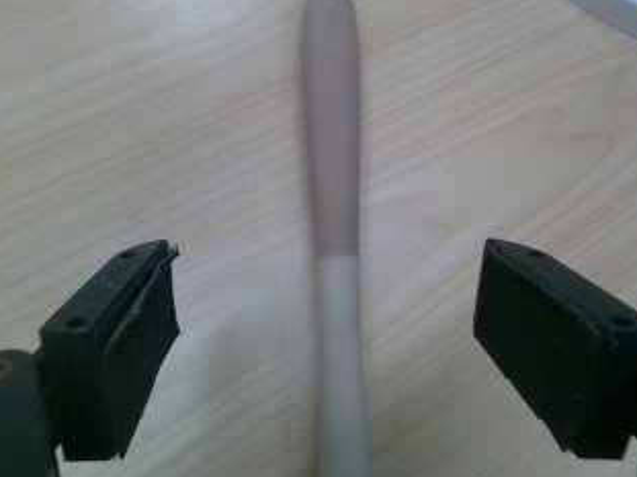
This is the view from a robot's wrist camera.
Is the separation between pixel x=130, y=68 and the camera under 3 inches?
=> No.
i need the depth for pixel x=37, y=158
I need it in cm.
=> 15.9 centimetres.
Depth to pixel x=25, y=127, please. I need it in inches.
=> 6.4 inches.
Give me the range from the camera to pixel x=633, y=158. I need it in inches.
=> 7.3 inches.
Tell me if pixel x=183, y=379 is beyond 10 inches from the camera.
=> No.
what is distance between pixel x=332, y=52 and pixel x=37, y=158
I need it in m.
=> 0.123 metres.
